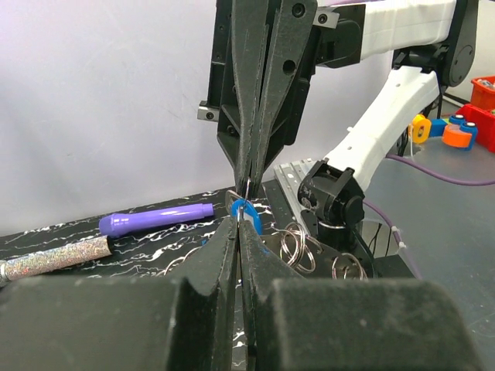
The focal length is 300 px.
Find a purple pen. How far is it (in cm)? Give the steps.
Location: (116, 226)
Edge pixels: (100, 229), (212, 204)
Apparent size = √((212 - 100)² + (229 - 204)²) = 115 px
Real size ≈ 23.0 cm
Distance = focal length · real size / apparent size = 300 · 23.0 / 115 = 60.0 cm
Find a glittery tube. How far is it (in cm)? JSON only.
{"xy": [42, 262], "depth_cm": 55.6}
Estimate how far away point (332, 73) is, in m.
0.647
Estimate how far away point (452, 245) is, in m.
0.476
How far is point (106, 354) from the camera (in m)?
0.029
